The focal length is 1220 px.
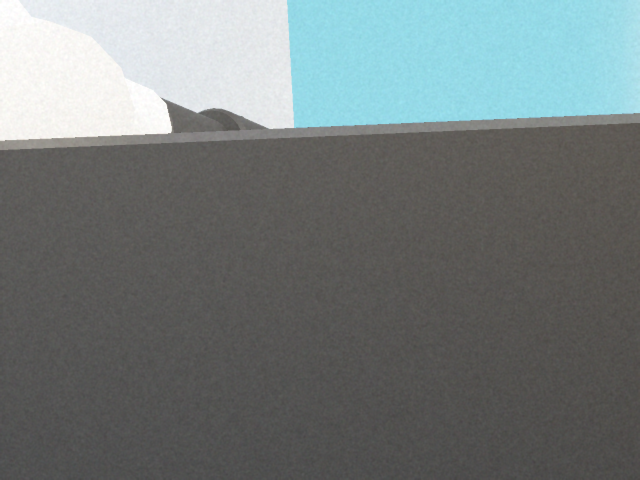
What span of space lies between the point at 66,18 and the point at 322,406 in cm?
492.3

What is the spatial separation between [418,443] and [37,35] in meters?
0.236

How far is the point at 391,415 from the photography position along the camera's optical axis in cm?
49.6

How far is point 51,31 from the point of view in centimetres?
52.5

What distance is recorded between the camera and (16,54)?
0.520m

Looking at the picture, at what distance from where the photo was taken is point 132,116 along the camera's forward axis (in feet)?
1.807

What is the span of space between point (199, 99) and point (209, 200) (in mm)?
5533

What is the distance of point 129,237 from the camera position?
1.572 ft

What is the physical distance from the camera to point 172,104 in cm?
62.2

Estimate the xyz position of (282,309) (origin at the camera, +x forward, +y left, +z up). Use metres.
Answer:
(0.485, 0.015, -0.028)

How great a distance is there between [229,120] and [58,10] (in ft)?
15.449

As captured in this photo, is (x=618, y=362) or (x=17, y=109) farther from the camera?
(x=17, y=109)

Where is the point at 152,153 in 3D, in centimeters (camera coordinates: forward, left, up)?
(46.9, 6.4, 3.3)

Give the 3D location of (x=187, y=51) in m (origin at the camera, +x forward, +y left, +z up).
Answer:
(5.828, 0.633, 0.901)

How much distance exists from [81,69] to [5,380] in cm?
13.9

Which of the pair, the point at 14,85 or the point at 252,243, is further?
the point at 14,85

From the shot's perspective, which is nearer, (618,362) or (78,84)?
(618,362)

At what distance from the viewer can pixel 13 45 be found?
0.519m

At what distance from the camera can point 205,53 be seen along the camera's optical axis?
5.933 metres

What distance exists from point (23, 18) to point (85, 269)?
13.2cm

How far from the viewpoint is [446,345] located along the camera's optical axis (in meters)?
0.487
